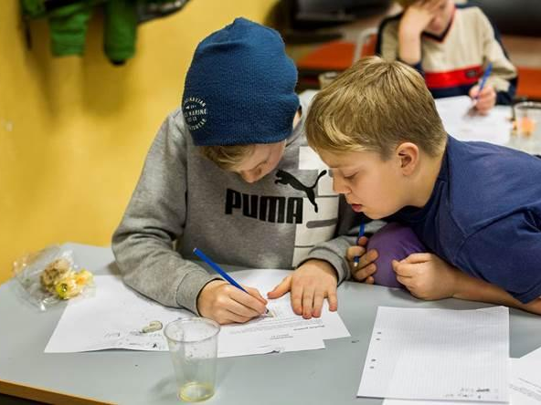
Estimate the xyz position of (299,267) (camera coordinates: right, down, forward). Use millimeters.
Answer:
(58, 131, 1448)

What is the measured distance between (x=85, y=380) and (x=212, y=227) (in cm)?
51

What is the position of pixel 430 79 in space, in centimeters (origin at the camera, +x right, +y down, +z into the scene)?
(61, -47, 275)

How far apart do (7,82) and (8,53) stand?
9cm

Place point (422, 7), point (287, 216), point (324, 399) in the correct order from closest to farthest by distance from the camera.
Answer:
point (324, 399), point (287, 216), point (422, 7)

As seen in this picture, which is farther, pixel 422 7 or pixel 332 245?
pixel 422 7

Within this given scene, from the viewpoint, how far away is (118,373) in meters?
1.15

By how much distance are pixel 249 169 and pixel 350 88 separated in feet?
0.85

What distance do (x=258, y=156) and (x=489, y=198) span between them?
43cm

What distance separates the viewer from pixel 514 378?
1073mm

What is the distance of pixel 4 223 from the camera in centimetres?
228

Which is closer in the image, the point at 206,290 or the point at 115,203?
the point at 206,290

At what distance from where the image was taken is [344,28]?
436 centimetres

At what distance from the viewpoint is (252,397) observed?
1071mm

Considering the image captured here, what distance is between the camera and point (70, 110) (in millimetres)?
2588

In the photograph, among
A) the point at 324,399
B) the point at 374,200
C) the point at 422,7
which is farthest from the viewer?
the point at 422,7

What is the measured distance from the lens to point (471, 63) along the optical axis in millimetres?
2731

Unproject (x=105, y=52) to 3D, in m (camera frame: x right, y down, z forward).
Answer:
(-0.59, -0.54, 2.60)

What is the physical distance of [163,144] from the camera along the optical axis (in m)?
1.56

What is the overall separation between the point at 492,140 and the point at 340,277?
92cm

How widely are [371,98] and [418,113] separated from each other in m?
0.09

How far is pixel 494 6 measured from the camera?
390 centimetres

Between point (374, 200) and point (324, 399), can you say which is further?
point (374, 200)
